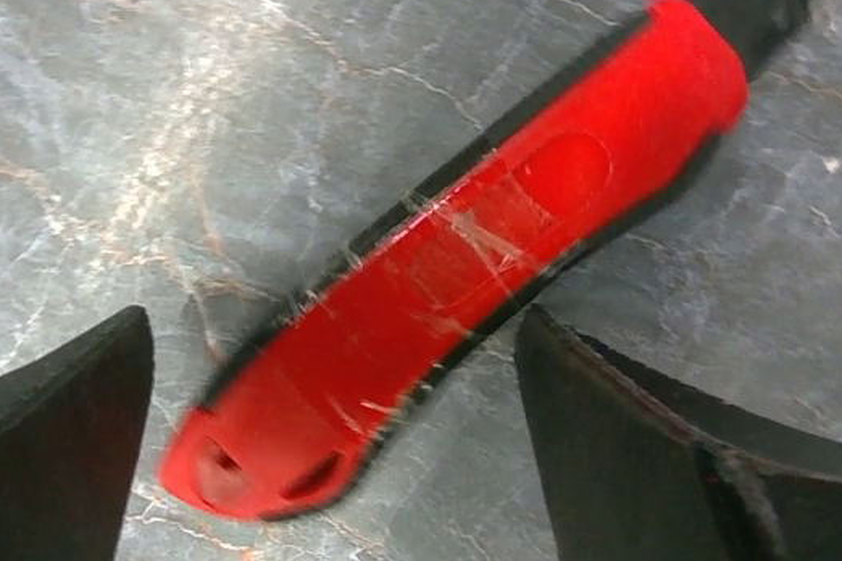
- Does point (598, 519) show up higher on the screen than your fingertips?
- No.
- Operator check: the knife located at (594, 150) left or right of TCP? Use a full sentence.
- For alignment with the knife located at (594, 150), the direction of travel is right.
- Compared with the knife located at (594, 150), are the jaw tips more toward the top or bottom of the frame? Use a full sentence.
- The jaw tips are nearer the bottom of the frame than the knife located at (594, 150).
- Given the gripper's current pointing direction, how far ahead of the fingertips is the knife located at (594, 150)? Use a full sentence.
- The approach depth from the fingertips to the knife located at (594, 150) is about 11 millimeters.
